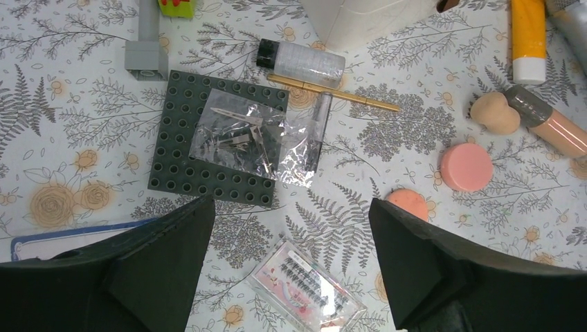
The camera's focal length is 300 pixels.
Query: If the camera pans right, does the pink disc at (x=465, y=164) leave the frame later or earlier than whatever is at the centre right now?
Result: later
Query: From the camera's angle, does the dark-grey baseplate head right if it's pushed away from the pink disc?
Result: no
